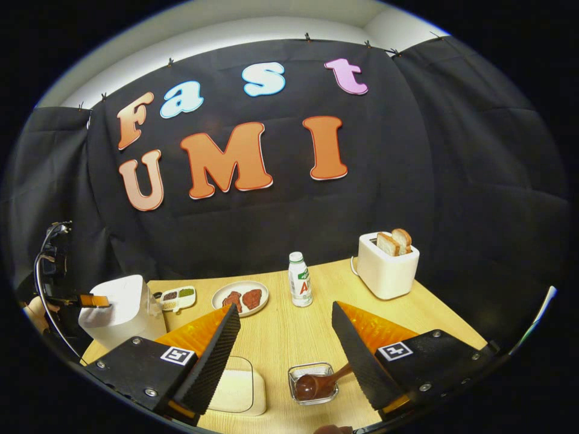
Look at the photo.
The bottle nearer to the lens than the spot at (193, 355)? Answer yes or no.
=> no
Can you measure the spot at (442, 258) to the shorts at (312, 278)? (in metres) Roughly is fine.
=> I can't find the shorts in this picture.
